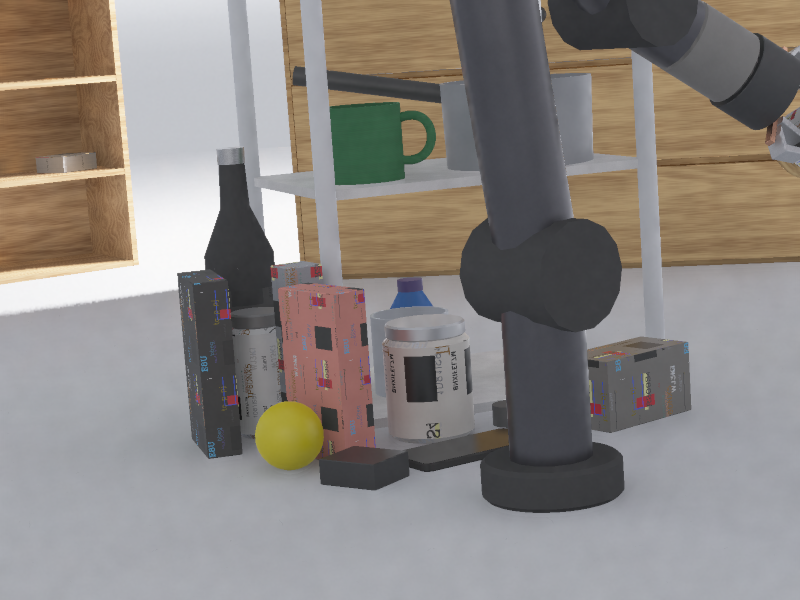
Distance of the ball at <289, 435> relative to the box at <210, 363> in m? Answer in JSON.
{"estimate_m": 0.14}
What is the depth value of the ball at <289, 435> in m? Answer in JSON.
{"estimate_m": 1.72}
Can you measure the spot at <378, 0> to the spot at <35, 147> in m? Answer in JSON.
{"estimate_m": 0.90}
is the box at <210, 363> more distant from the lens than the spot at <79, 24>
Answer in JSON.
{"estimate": false}
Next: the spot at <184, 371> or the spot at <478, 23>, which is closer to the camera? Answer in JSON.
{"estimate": "spot at <478, 23>"}
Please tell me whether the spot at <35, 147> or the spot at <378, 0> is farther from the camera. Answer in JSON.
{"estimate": "spot at <35, 147>"}
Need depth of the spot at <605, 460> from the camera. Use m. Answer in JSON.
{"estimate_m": 1.56}
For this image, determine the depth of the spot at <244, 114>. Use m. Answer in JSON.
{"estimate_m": 2.09}
